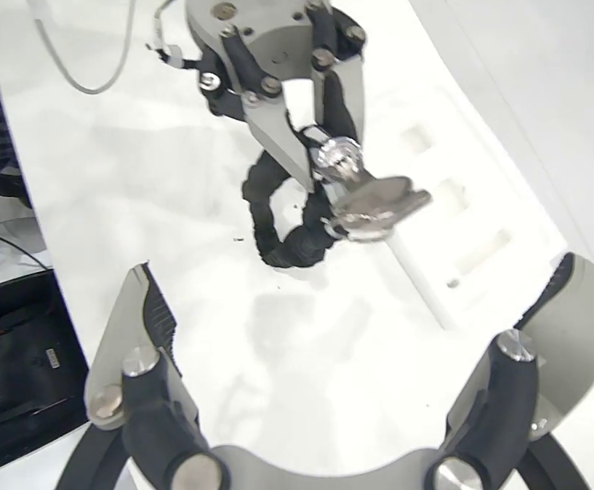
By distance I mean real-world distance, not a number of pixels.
line length the point at [528, 278] to the point at [25, 94]:
0.707 metres.
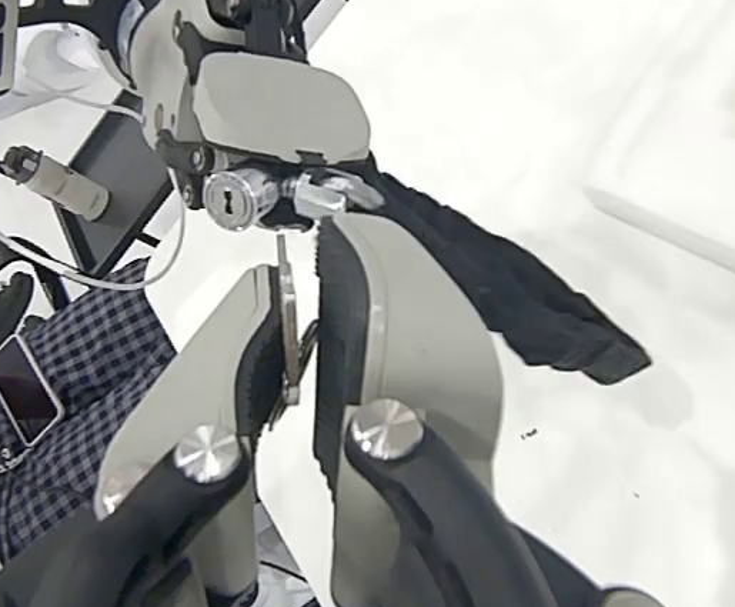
line length the point at [661, 19] to the point at [436, 56]:
0.209 metres.
